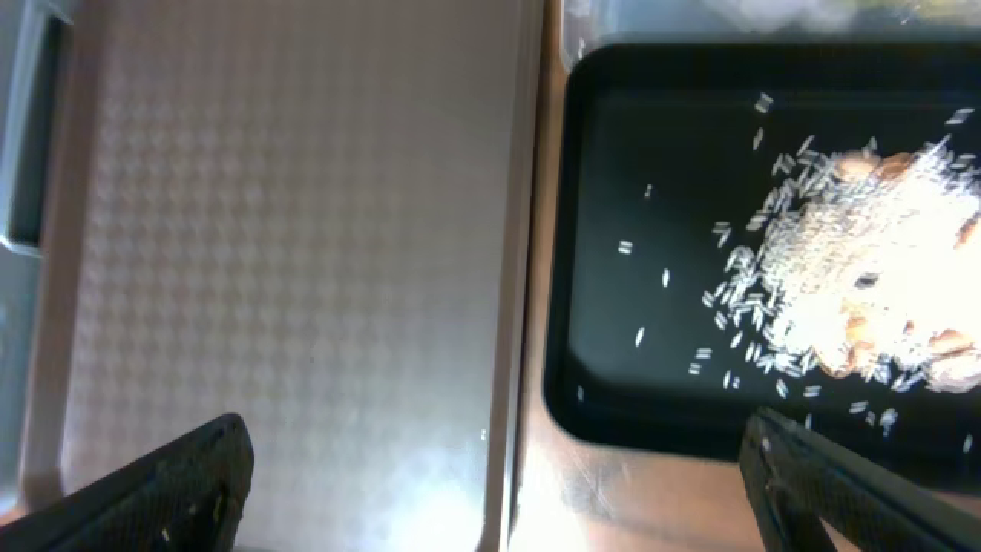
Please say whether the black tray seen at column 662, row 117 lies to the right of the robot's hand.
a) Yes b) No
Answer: a
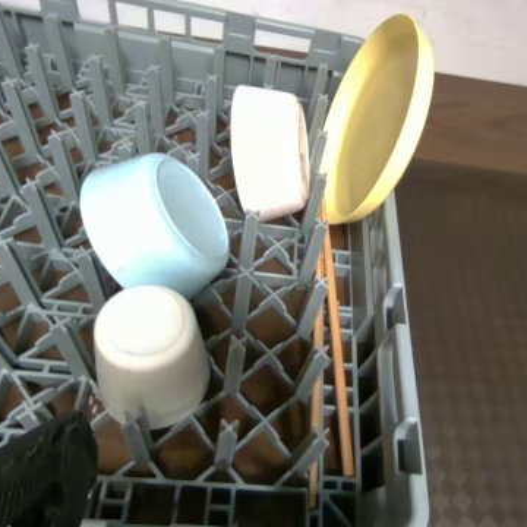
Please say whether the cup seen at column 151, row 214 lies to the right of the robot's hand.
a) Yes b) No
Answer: b
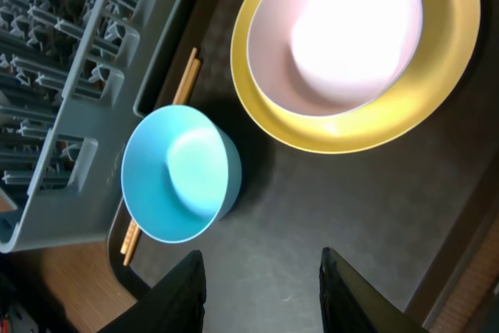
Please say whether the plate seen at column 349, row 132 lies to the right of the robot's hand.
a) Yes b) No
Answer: a
